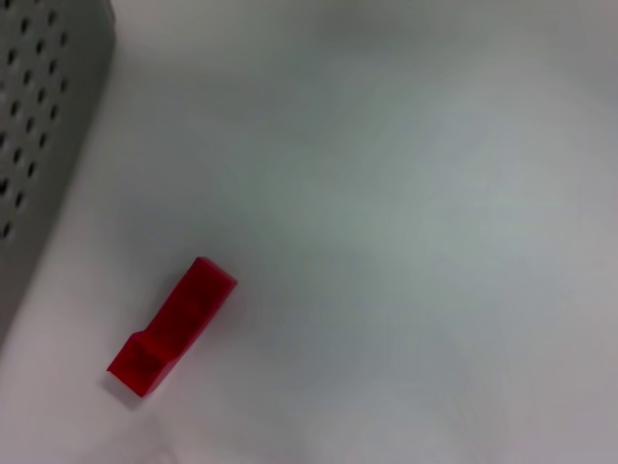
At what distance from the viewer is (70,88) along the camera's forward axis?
0.643ft

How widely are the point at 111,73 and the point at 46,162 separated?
0.06 metres

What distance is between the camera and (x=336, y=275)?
8.48 inches

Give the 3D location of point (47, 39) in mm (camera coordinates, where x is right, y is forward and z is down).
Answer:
(-75, 175, -58)

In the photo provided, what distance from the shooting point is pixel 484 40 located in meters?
0.24

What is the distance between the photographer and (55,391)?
0.20 meters

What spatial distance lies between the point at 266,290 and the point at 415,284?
5.4 centimetres

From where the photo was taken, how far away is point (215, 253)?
0.22 meters

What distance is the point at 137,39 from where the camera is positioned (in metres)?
0.24

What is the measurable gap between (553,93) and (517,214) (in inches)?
2.16

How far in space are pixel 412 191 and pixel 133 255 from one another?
0.11m

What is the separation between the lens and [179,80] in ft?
0.77

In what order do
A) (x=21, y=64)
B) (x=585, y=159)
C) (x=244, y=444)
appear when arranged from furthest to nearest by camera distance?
(x=585, y=159) > (x=244, y=444) > (x=21, y=64)

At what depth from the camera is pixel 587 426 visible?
0.20 metres

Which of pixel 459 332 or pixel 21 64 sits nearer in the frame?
pixel 21 64

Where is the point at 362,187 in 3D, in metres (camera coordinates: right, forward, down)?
(0.023, 0.225, -0.019)

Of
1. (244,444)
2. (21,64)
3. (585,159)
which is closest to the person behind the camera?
(21,64)

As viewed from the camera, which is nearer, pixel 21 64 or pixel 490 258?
pixel 21 64

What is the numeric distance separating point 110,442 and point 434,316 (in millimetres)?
119

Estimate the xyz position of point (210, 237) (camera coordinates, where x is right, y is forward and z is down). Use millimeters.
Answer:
(-34, 217, 1)

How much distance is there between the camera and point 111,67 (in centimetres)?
23.5
